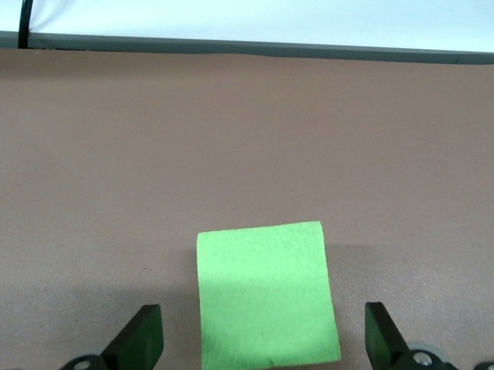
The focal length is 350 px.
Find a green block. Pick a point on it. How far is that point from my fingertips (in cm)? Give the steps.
Where the fingertips would meet: at (264, 309), depth ≈ 16.4 cm
Green block: at (265, 300), depth ≈ 15.1 cm
Ahead = object depth − fingertip depth = 15.1 − 16.4 = -1.3 cm
Right of the fingertips ≈ 0.1 cm
Down from the fingertips ≈ -0.9 cm
Distance = √(ahead² + right² + down²) = √((-1.3)² + 0.1² + (-0.9)²) = 1.6 cm
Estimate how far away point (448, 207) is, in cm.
22.6
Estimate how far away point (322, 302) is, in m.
0.149
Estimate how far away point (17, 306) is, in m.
0.208
